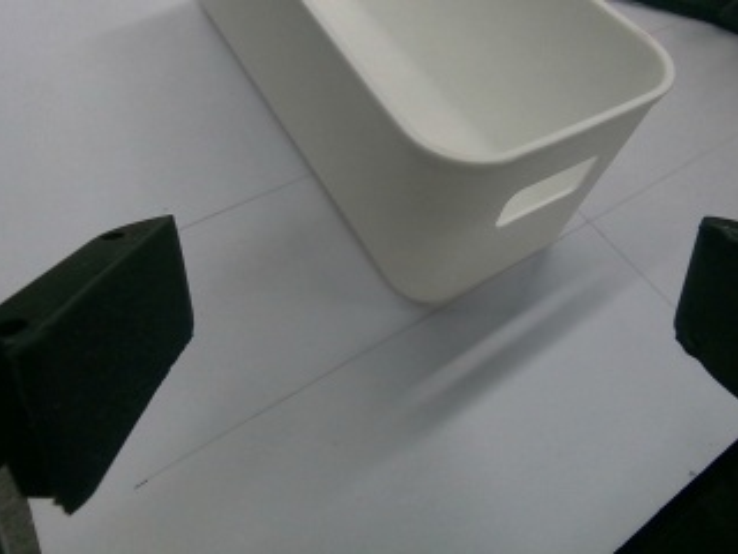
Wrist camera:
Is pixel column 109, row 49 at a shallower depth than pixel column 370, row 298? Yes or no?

no

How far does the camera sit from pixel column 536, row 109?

21.6 cm

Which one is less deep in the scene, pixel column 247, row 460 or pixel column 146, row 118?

pixel column 247, row 460

